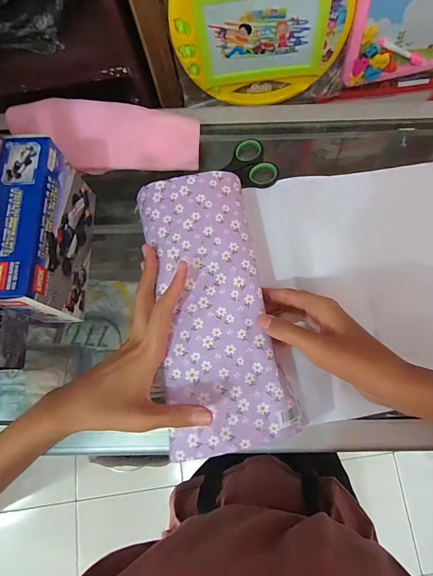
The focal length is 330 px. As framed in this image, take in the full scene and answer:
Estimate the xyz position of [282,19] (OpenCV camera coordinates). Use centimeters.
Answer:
(10.5, -41.5, 51.9)

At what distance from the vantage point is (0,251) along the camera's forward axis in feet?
0.899

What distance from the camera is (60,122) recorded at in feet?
1.259

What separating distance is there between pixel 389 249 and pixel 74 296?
334mm

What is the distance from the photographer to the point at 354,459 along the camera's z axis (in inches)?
46.45

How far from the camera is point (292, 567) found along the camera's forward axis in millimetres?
239

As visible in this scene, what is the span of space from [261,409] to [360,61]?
0.640 metres

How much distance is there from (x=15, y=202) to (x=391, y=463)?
4.548 feet

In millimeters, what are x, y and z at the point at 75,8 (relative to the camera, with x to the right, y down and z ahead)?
(-254, -509, 642)

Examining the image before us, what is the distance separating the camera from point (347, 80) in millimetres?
625

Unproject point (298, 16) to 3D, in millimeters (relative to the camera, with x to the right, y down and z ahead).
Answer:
(130, -419, 517)

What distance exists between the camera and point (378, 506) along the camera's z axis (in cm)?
113.6

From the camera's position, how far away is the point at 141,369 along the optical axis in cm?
27.5

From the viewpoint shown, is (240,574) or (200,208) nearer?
(240,574)

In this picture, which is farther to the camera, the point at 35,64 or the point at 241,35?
the point at 35,64

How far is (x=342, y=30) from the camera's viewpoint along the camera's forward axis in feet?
1.733

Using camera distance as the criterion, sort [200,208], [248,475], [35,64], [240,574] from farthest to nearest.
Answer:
[35,64] → [248,475] → [200,208] → [240,574]

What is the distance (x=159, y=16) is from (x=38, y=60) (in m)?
0.252

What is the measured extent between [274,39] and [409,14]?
8.75 inches

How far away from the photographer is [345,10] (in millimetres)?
499

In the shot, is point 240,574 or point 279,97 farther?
point 279,97

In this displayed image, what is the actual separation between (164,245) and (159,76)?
1.562 feet

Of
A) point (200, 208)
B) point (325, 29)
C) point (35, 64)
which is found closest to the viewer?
point (200, 208)
